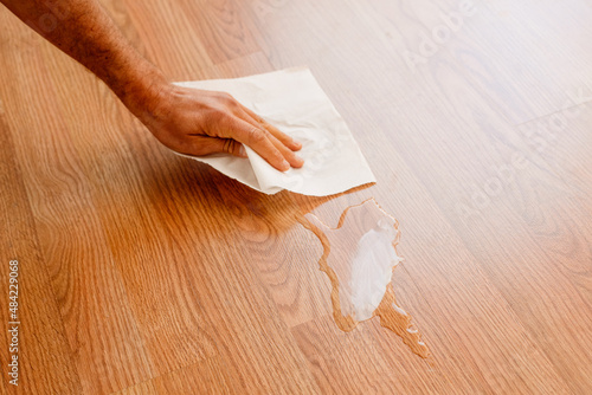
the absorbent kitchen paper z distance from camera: 100.8cm
